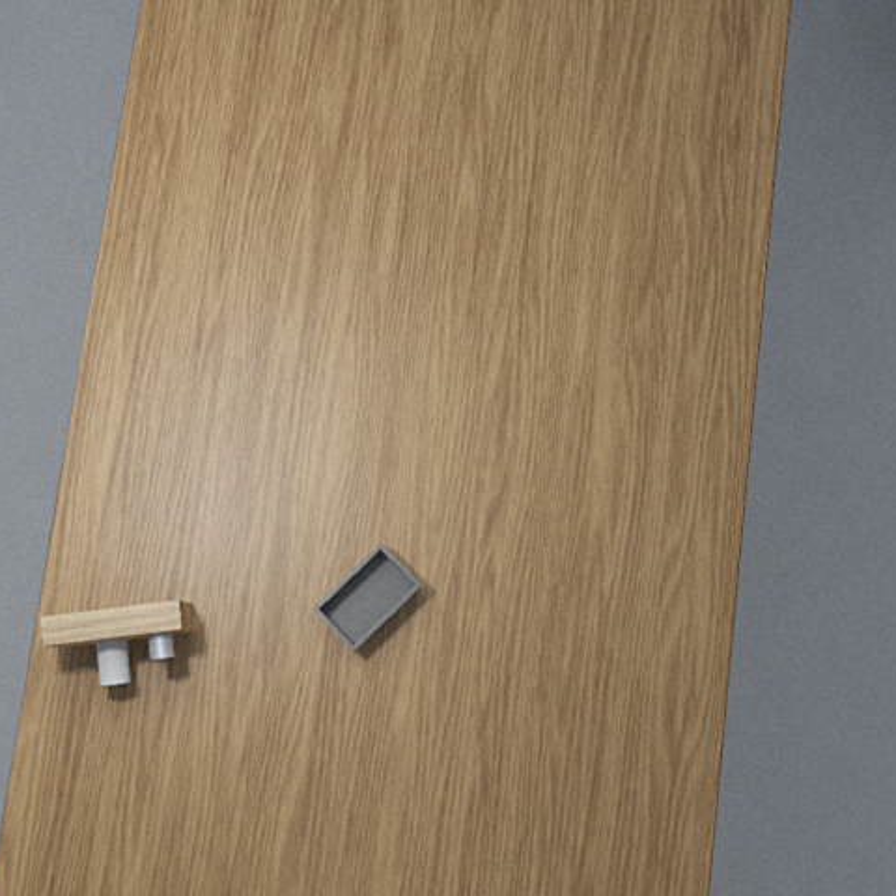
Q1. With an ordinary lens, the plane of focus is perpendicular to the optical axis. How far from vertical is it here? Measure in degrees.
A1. 81°

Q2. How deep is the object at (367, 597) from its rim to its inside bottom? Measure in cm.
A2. 2.3 cm

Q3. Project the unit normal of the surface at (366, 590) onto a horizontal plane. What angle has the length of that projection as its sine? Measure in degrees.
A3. 0°

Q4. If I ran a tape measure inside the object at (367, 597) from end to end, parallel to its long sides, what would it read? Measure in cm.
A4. 7.2 cm

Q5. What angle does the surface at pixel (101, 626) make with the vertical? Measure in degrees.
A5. 90°

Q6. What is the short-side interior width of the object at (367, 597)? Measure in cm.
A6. 4.2 cm

